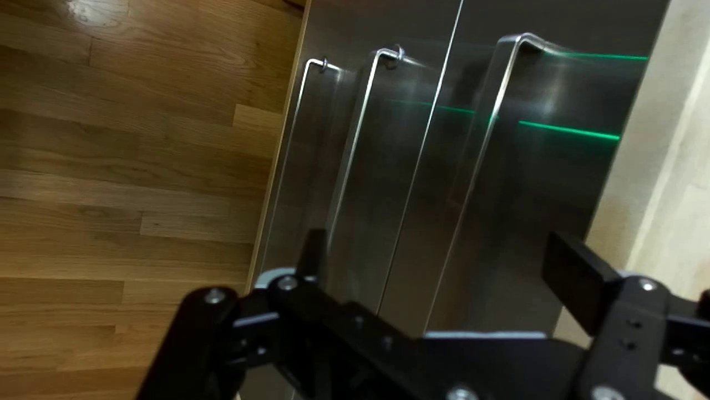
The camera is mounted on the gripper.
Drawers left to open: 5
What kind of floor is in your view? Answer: A wood plank floor
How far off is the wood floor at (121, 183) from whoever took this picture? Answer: approximately 34.6 inches
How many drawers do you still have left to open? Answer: I have 5 drawers left to open.
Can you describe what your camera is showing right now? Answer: I see dark, shiny panels with long bar handles between a wood floor and a pale surface, with green streaks of light on the panels and black gripper parts in front.
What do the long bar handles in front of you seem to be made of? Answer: They seem to be made of shiny metal.
